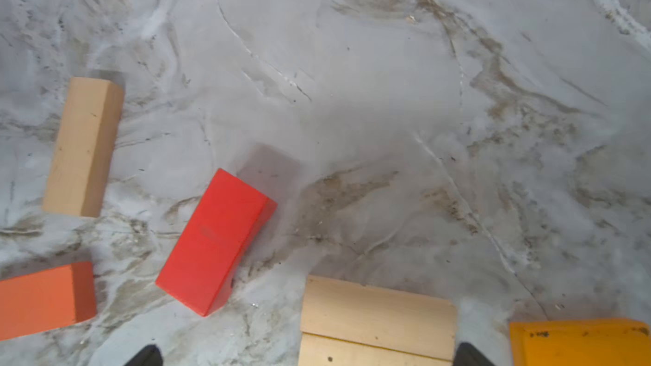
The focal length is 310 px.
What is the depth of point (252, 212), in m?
0.149
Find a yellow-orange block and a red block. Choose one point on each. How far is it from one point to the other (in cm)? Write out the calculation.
Yellow-orange block: at (587, 357), depth ≈ 14.4 cm
Red block: at (214, 239), depth ≈ 14.9 cm
Gap in the image plane ≈ 18.1 cm
Depth gap = 14.9 − 14.4 = 0.5 cm
Straight-line distance = √(gap in the image plane² + depth gap²) = √(18.1² + 0.5²) = 18.1 cm
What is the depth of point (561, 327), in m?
0.148
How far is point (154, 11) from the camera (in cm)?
20.3
